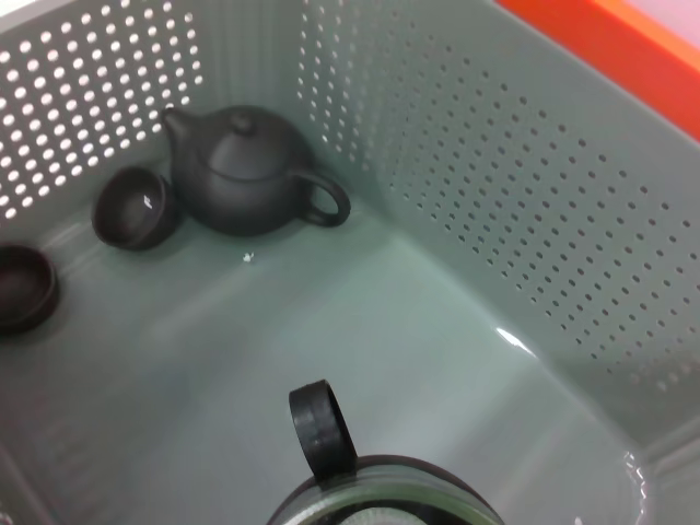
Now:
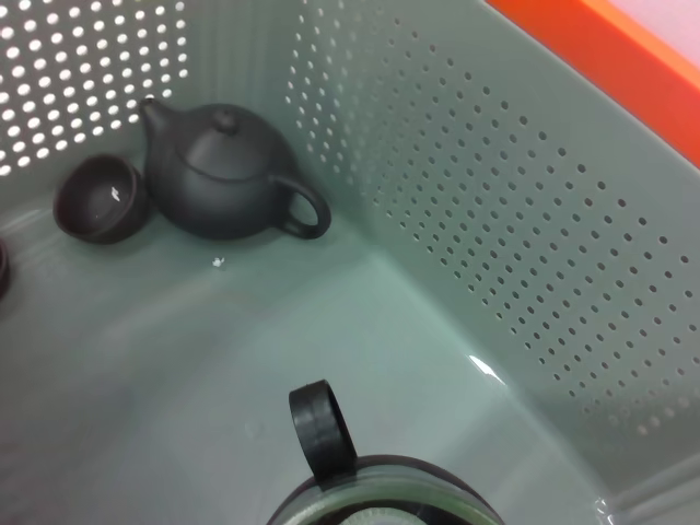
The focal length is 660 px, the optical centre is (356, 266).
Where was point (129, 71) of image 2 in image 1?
[148, 84]
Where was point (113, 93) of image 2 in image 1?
[135, 107]
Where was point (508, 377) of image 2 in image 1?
[532, 345]
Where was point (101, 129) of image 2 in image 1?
[127, 142]
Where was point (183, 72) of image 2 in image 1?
[198, 79]
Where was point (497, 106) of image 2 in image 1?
[497, 89]
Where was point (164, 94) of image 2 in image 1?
[183, 102]
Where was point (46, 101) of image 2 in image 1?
[74, 122]
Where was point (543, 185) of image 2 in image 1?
[547, 161]
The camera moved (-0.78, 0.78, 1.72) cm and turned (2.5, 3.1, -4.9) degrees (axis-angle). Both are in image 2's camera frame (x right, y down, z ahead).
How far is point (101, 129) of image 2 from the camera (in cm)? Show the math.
Match in image 1: (127, 142)
Lens distortion: small
Without the rotation = (127, 142) rotated by (-2.5, -3.1, 4.9) degrees = (99, 149)
Shift in y = 149 - 129 = 20 px
Pixels from centre = 149 - 266 = -117 px
Depth = (focal length · move down - pixels from centre · move ahead) / shift = (660 · 0.78 - (-117) · 1.72) / 20 = (514.8 - (-201.24)) / 20 = 716.04 / 20 = 35.8 cm
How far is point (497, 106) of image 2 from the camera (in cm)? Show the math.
Match in image 1: (497, 89)
Lens distortion: small
Without the rotation = (497, 89) rotated by (-2.5, -3.1, 4.9) degrees = (472, 132)
Shift in y = 132 - 106 = 26 px
Pixels from centre = 132 - 266 = -134 px
Depth = (focal length · move down - pixels from centre · move ahead) / shift = (660 · 0.78 - (-134) · 1.72) / 26 = (514.8 - (-230.48)) / 26 = 745.28 / 26 = 28.7 cm
